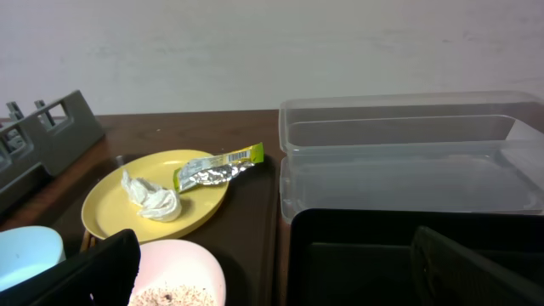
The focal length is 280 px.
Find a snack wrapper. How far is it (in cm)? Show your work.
Pixel: (212, 170)
Edge pixels: (173, 179), (262, 158)
Size in the image = √((262 − 173)² + (179 − 158)²) = 91 px
True size ≈ 12.7 cm
Depth = focal length × true size / size in the image = 280 × 12.7 / 91 = 39.1 cm
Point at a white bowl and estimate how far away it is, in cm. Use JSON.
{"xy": [31, 243], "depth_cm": 27.5}
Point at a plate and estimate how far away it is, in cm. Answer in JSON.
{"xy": [108, 211], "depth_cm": 34.8}
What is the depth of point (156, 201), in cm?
32.6
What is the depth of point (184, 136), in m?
0.536
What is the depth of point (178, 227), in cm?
32.5
